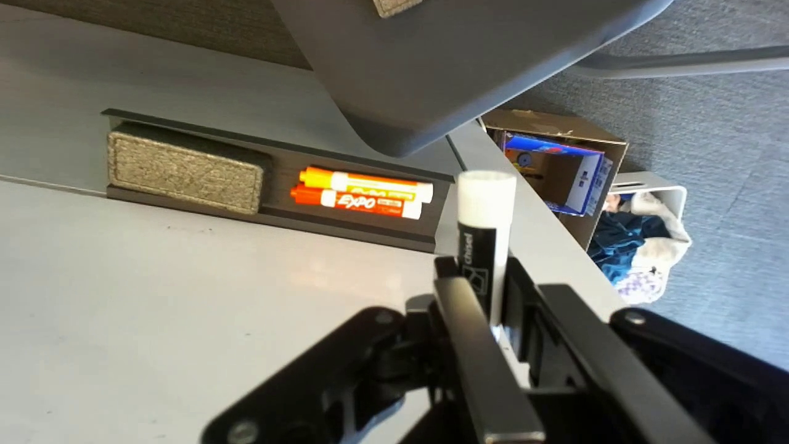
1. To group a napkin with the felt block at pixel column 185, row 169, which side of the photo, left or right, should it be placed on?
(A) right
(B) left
(B) left
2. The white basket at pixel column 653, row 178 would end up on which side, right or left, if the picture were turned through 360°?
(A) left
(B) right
(B) right
